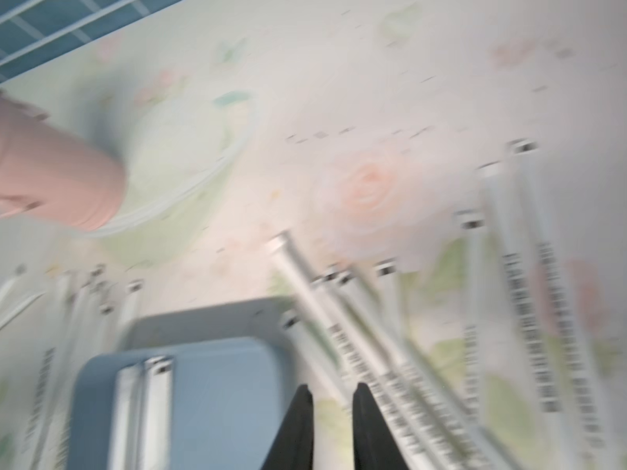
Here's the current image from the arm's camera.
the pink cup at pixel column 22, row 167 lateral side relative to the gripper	left
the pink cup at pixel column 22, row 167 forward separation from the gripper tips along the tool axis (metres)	0.17
